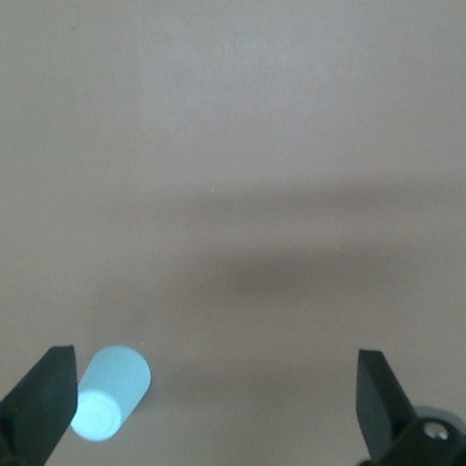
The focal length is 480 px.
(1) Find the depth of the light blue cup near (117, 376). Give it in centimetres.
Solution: 51.6 cm
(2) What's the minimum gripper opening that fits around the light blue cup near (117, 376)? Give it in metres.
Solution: 0.063 m
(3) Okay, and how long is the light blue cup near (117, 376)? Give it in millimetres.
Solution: 107 mm
